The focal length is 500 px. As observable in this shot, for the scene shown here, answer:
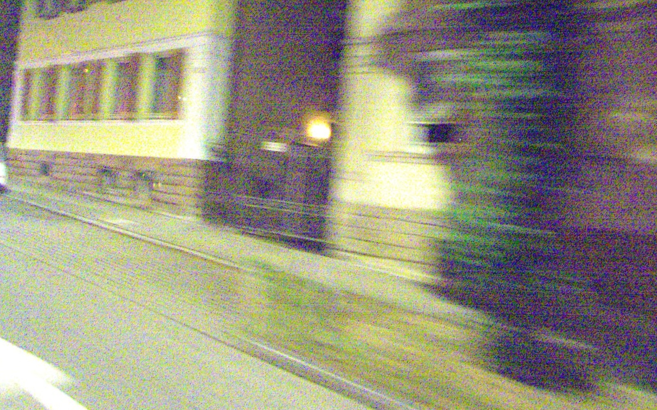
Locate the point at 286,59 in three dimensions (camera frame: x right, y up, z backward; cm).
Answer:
(-108, 359, -1275)

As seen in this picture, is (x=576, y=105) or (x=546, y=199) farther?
(x=546, y=199)

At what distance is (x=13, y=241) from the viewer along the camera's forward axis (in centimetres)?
762

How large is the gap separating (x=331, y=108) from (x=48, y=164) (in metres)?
8.33

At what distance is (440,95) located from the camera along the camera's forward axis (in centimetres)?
762

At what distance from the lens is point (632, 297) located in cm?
592

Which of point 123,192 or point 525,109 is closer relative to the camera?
point 525,109

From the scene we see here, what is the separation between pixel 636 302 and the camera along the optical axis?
5.89 m

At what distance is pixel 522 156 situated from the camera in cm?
365

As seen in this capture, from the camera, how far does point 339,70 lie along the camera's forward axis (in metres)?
14.7

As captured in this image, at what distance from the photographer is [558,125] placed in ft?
11.5

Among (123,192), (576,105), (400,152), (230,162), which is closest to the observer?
(576,105)

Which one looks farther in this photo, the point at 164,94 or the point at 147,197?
the point at 164,94

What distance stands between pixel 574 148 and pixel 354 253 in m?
4.98

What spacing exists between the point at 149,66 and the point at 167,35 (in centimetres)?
99

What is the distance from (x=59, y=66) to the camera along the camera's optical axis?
14723 millimetres

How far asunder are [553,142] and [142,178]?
10.6 meters

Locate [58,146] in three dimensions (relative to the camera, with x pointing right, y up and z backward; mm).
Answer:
(-7659, 1606, -14589)

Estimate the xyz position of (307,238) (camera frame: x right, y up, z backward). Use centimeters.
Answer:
(-38, -58, -923)

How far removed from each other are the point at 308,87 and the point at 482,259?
10.5 m

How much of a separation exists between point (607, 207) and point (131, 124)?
10.6m

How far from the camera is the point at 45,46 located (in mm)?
15337

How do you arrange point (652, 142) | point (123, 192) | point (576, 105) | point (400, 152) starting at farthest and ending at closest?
1. point (123, 192)
2. point (400, 152)
3. point (652, 142)
4. point (576, 105)
